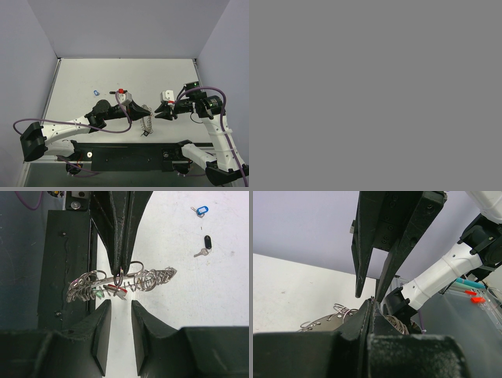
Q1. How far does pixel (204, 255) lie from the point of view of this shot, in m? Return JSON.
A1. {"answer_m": 0.486}

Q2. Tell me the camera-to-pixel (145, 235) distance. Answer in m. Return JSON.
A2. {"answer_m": 0.489}

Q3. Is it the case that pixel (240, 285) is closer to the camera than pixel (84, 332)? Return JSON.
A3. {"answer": false}

